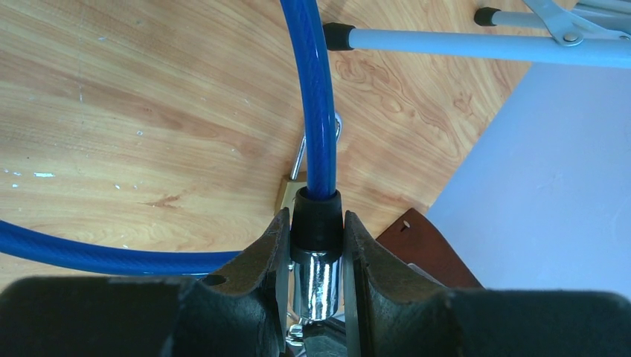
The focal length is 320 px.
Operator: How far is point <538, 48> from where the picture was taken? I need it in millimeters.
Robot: approx. 173 millimeters
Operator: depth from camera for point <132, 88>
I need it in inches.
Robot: approx. 7.2 inches
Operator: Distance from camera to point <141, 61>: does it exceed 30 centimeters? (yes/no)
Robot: no
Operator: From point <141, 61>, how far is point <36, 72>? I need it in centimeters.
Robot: approx. 4.7 centimeters
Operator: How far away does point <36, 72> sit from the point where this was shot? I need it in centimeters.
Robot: approx. 15.3 centimeters
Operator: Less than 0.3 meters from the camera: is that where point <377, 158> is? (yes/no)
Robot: no
